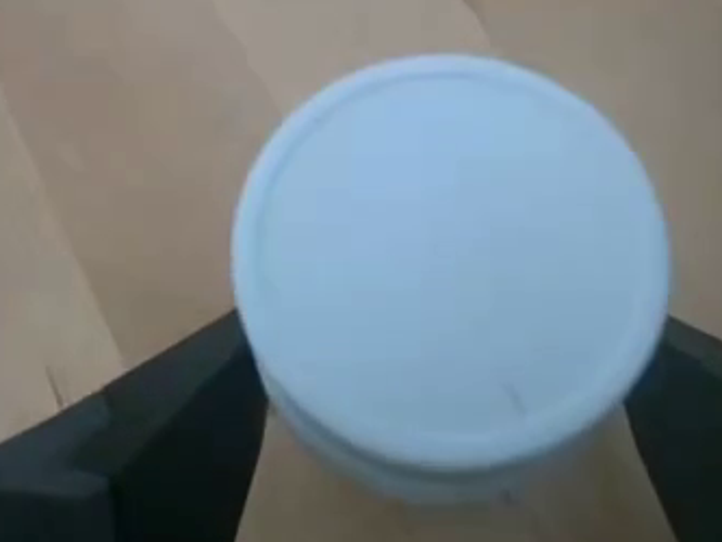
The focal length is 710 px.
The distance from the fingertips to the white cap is 3.6 centimetres.
